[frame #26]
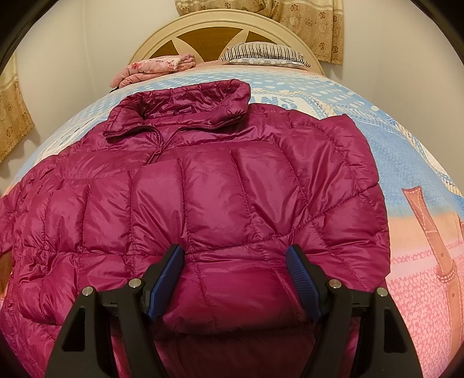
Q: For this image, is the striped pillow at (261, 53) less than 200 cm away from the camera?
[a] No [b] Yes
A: b
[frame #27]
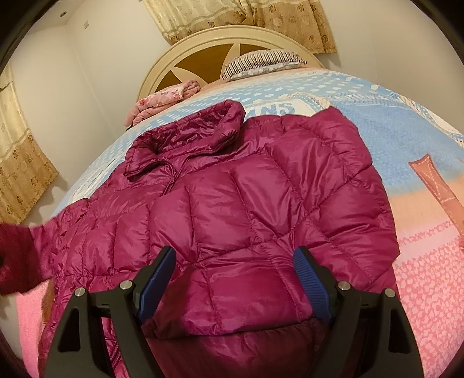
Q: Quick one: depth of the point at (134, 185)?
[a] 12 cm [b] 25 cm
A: b
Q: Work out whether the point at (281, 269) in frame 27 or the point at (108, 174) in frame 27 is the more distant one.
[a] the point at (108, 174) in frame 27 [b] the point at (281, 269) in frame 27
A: a
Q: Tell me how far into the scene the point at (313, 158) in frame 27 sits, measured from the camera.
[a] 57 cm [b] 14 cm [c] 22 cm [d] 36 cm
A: b
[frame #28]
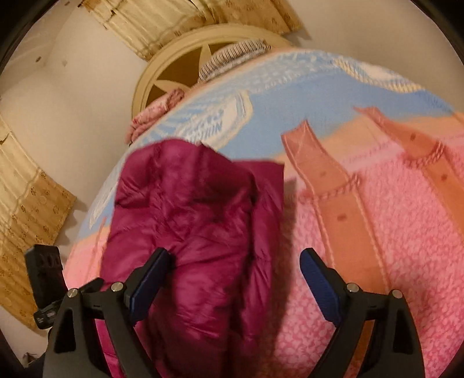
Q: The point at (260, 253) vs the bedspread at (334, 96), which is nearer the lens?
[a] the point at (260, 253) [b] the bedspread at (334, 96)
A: a
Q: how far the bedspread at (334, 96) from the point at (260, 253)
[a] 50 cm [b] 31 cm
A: b
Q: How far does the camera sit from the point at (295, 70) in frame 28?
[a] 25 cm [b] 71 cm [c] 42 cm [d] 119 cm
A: c
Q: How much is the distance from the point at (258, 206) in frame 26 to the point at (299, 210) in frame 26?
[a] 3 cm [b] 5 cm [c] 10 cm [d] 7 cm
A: a
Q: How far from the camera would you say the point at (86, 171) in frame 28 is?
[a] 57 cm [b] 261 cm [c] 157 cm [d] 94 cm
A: c
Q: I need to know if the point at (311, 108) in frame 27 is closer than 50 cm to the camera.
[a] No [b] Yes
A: b
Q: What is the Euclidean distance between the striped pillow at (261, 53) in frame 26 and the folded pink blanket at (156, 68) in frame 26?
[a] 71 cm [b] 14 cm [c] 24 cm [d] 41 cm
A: a
